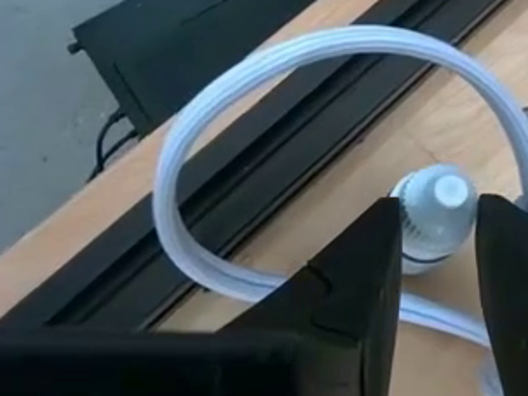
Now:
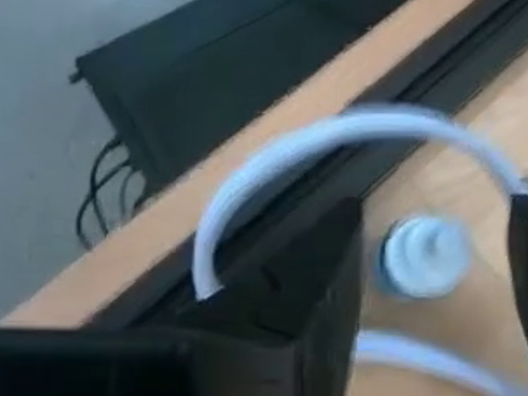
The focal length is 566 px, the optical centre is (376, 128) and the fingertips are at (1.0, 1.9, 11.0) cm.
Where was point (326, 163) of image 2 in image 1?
[314, 98]
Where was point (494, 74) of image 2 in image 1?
[493, 7]
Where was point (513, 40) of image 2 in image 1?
out of view
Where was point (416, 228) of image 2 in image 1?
[414, 179]
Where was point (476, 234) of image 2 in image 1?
[478, 179]
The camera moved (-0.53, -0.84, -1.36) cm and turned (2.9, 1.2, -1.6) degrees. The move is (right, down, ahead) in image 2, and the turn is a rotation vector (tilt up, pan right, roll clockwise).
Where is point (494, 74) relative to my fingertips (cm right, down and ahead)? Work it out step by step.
In image 1: (493, 7)
Lens distortion: small
Corrected for the turn = (493, 7) rotated by (-2.9, -1.2, 1.6) degrees = (483, 40)
Shift in y = 40 - 74 = -34 px
Pixels from centre = 40 - 128 = -88 px
Depth = (focal length * move down - pixels from centre * move ahead) / shift = (566 * (-0.84) - (-88) * (-1.36)) / (-34) = (-475.44 - 119.68) / (-34) = -595.12 / (-34) = 17.5 cm
Right of the camera = (x - centre x) * depth / focal length = (494 - 376) * 17.5 / 566 = 3.6 cm
Down from the camera = (y - centre y) * depth / focal length = (74 - 128) * 17.5 / 566 = -1.7 cm
Offset = (right, down, depth) - fingertips = (3.6, -1.7, 17.5) - (1.0, 1.9, 11.0) = (2.6, -3.6, 6.5) cm
Between the fingers? no
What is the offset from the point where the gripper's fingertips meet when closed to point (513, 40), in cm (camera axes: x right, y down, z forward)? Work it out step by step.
In image 1: out of view, so can't triangulate
Depth by eye ~ 17.2 cm
Right of the camera = (x - centre x) * depth / focal length = (513 - 376) * 17.2 / 566 = 4.2 cm
Down from the camera = (y - centre y) * depth / focal length = (40 - 128) * 17.2 / 566 = -2.7 cm
Offset = (right, down, depth) - fingertips = (4.2, -2.7, 17.2) - (1.0, 1.9, 11.0) = (3.2, -4.6, 6.2) cm
Between the fingers? no
